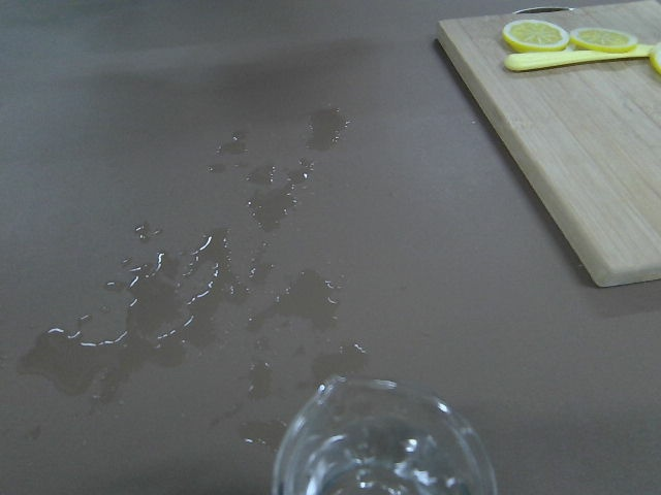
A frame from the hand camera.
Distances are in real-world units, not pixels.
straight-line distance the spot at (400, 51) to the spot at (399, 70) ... 3.8cm.
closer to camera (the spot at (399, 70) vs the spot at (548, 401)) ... The spot at (548, 401).
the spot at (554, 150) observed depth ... 34.1cm.
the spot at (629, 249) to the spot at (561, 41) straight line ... 24.1cm.
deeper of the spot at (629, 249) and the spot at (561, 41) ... The spot at (561, 41).
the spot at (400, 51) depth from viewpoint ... 47.9cm.
